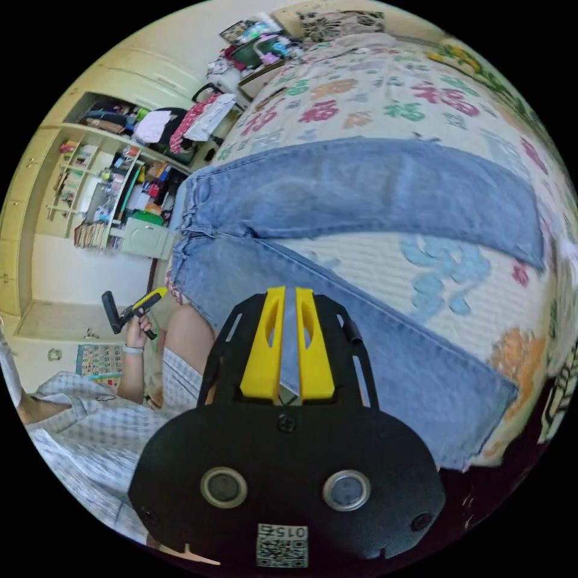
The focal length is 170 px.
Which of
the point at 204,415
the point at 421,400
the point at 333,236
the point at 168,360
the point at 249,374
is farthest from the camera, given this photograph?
the point at 168,360

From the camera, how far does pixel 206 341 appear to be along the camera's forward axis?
466mm

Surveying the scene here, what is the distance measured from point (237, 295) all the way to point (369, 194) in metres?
0.37

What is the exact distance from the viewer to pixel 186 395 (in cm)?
36.1

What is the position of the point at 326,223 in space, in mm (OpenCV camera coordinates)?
(69, -137, 304)

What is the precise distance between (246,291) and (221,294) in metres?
0.10

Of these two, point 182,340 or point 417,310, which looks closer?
point 417,310

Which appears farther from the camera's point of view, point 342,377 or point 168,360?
point 168,360

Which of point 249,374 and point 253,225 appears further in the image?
point 253,225

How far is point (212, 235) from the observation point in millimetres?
470

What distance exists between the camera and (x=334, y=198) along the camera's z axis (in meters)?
0.29

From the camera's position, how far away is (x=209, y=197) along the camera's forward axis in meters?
0.49

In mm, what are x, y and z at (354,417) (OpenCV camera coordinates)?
(22, 41, 45)

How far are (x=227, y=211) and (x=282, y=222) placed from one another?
0.669 ft

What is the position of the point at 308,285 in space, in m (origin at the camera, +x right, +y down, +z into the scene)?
(0.034, -0.016, 0.311)

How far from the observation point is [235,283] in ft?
1.39

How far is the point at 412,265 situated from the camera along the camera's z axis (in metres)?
0.23

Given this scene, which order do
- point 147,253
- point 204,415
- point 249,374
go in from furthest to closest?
point 147,253
point 249,374
point 204,415

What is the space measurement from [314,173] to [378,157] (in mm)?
140

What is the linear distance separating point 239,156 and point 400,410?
90.5cm

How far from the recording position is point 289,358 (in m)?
0.32

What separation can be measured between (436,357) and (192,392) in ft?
1.77

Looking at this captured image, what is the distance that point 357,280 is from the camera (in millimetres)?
278
